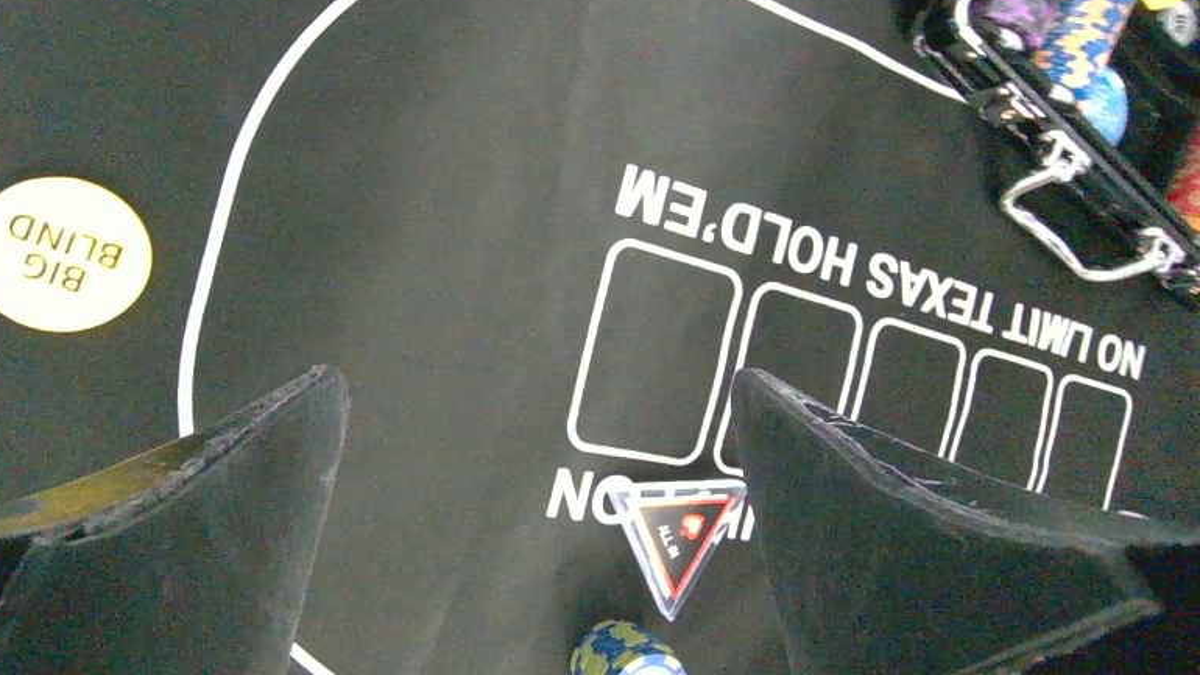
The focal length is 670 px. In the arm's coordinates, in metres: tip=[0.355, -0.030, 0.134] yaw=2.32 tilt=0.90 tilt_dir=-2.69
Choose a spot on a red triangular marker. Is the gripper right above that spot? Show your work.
Red triangular marker: pixel (674, 515)
Where the gripper would land: (429, 335)
Gap right in the image ≈ 0.109 m
Gap up in the image ≈ -0.085 m
Image right, in the arm's axes = (cos(yaw), sin(yaw)) = (cos(2.32), sin(2.32)) = (-0.681, 0.732)
Image up, in the arm's axes = (-sin(yaw), cos(yaw)) = (-0.732, -0.681)
Move = gap right × image right + gap up × image up = 0.109 × (-0.681, 0.732) + (-0.085) × (-0.732, -0.681) = (-0.012, 0.138) m
New position = tip + move = (0.355, -0.030) + (-0.012, 0.138) = (0.343, 0.108) m
Length of the move = √((-0.012)² + 0.138²) = 0.139 m
Lined up (within 0.02 m)? 0.139 ≥ 0.02, so no
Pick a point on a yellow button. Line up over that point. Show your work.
Yellow button: pixel (60, 250)
Where the gripper would land: (429, 335)
Gap right in the image ≈ -0.124 m
Gap up in the image ≈ 0.032 m
Image right, in the arm's axes = (cos(yaw), sin(yaw)) = (cos(2.32), sin(2.32)) = (-0.681, 0.732)
Image up, in the arm's axes = (-sin(yaw), cos(yaw)) = (-0.732, -0.681)
Move = gap right × image right + gap up × image up = -0.124 × (-0.681, 0.732) + 0.032 × (-0.732, -0.681) = (0.061, -0.113) m
New position = tip + move = (0.355, -0.030) + (0.061, -0.113) = (0.416, -0.143) m
Length of the move = √(0.061² + (-0.113)²) = 0.128 m
Already lined up (within 0.02 m)? 0.128 ≥ 0.02, so no
